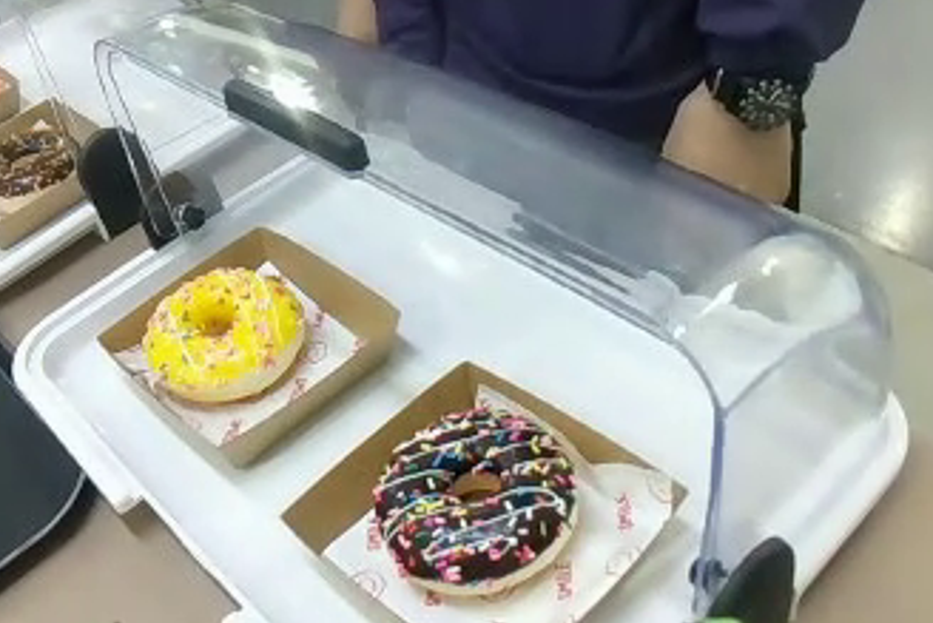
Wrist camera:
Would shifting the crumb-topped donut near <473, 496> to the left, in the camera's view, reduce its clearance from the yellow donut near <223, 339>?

yes

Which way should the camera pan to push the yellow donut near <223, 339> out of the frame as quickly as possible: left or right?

right

